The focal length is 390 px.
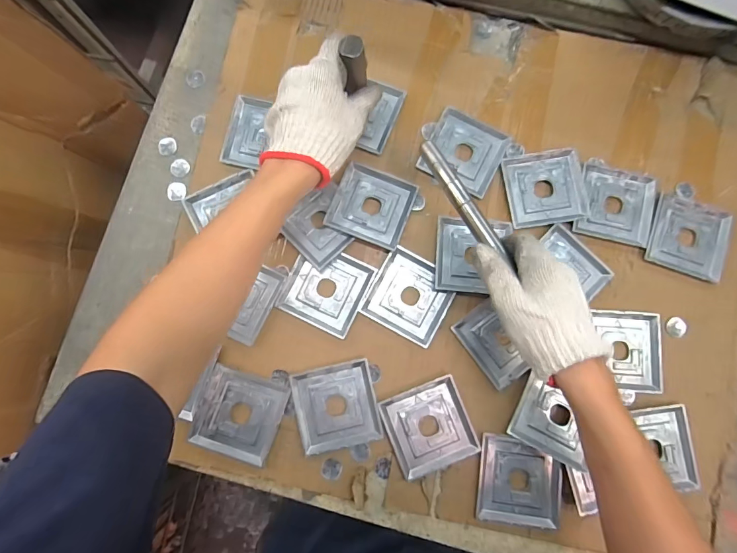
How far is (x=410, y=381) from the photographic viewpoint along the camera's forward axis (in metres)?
0.44

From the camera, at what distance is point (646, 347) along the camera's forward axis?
437 millimetres

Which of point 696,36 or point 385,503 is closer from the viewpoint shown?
point 385,503

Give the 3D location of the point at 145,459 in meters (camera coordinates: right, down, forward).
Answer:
(-0.135, 0.111, 0.234)

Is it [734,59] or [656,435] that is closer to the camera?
[656,435]

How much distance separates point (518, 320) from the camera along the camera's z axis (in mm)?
326

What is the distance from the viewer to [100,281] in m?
0.45

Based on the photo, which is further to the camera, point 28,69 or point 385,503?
point 28,69

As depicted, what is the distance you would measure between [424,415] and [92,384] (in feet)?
1.03

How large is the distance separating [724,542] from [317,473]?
0.44 m

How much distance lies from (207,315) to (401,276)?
225 millimetres

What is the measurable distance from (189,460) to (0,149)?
438 mm

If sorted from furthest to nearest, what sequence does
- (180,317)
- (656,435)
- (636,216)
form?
(636,216), (656,435), (180,317)

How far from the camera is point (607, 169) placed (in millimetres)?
474

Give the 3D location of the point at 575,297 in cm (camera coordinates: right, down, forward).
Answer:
(17.5, 1.8, 32.5)

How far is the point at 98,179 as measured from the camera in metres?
0.61

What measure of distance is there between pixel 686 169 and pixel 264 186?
50.8 centimetres

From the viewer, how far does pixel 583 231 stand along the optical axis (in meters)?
0.46

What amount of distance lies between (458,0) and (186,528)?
116.2 centimetres

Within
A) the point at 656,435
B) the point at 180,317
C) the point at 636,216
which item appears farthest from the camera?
the point at 636,216

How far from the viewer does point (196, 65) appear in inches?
19.25

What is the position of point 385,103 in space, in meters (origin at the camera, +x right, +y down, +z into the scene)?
(0.021, -0.217, 0.484)

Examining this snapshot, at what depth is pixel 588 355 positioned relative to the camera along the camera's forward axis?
300mm
